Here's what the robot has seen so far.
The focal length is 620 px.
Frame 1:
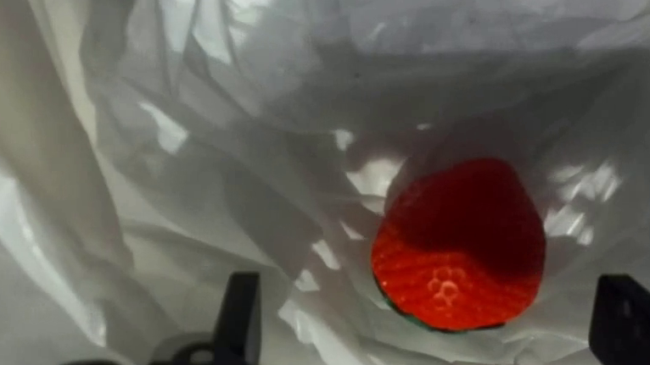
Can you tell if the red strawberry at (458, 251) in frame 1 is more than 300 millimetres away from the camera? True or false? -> false
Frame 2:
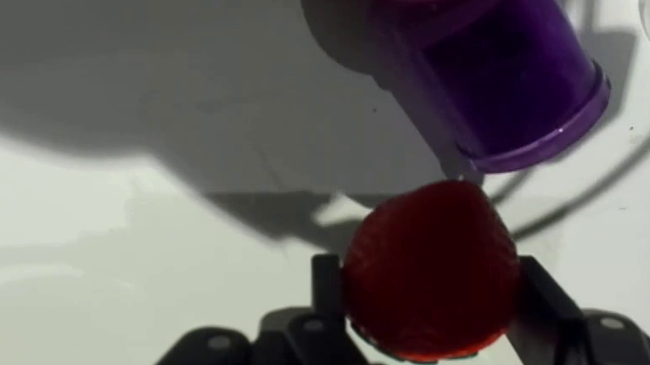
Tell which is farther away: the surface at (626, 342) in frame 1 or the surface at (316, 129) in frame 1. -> the surface at (316, 129) in frame 1
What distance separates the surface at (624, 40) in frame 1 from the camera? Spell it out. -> one hundred fifty-eight millimetres
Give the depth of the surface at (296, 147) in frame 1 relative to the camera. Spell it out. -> one hundred eighty millimetres
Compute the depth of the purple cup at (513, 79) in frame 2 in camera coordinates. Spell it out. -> one hundred sixty-five millimetres
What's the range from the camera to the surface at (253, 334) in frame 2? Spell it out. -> two hundred forty-one millimetres
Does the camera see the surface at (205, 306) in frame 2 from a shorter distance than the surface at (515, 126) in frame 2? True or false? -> false
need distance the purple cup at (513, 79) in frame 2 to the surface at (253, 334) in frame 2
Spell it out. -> one hundred thirty-nine millimetres
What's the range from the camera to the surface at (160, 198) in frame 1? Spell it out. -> one hundred eighty-two millimetres
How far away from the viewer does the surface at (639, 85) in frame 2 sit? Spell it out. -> two hundred fourteen millimetres
